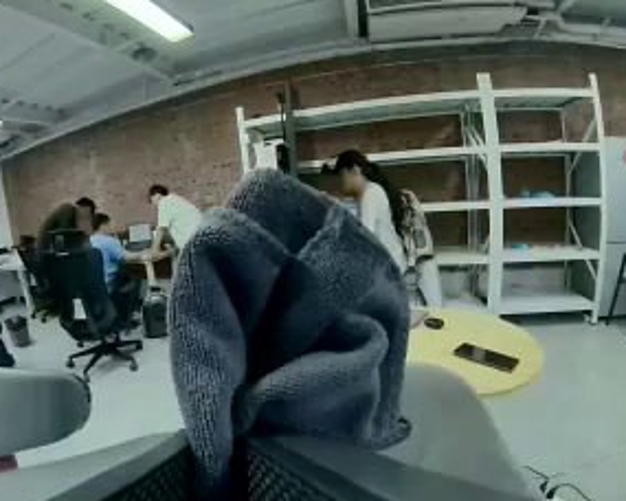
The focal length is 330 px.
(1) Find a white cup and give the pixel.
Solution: No white cup in this image
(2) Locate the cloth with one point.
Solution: [275, 304]
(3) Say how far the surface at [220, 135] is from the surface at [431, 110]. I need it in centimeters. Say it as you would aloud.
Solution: Two hundred five centimetres
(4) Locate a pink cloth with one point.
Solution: No pink cloth in view
